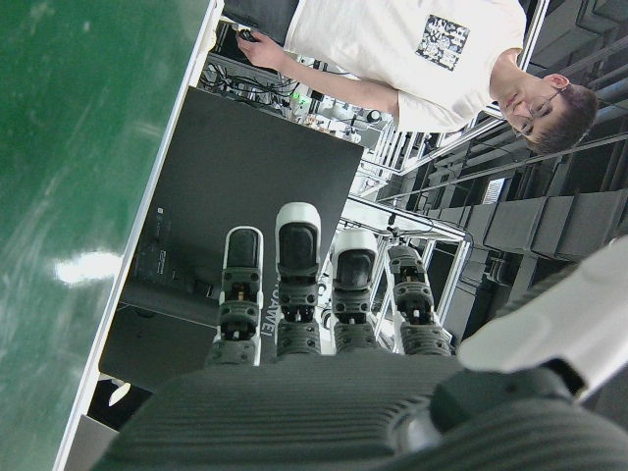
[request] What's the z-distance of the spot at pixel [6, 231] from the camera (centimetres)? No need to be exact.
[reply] 13 centimetres
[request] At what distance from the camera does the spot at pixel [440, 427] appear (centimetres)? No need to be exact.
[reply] 10 centimetres
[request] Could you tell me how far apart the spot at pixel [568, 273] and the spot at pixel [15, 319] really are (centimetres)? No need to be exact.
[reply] 17 centimetres
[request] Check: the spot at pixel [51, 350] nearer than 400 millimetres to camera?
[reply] yep
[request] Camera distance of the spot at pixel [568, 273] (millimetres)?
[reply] 107 millimetres
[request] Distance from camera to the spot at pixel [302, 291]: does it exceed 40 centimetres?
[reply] nope
